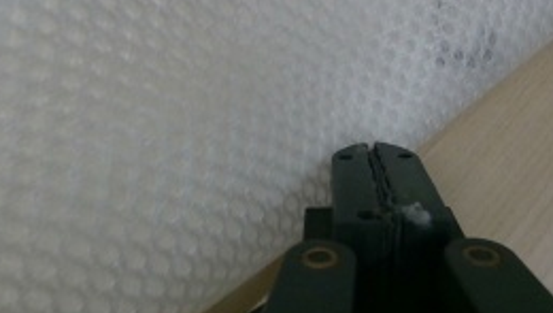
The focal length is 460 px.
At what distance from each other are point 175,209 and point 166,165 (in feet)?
0.035

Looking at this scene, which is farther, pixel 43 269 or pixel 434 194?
pixel 43 269

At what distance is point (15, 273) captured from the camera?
10.5cm

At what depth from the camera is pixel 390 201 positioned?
3.12 inches

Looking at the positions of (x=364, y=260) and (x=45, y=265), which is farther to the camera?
(x=45, y=265)

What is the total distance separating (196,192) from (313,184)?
2.7 cm

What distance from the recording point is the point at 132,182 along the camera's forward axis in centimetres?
10.9

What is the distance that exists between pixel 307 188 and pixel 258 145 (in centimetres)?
1.6

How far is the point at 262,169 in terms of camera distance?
0.115 meters

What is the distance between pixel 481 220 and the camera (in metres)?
0.110

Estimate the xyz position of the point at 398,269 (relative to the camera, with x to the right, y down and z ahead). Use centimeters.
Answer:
(2.0, 1.8, 7.4)

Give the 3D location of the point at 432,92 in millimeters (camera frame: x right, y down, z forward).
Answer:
(41, -17, 117)

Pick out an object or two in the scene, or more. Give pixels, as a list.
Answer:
- mesh [115, 75]

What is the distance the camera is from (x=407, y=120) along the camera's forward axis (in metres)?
0.118

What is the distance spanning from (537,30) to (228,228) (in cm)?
9.9

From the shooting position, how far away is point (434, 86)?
117mm

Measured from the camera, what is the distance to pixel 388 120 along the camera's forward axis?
11.8 cm
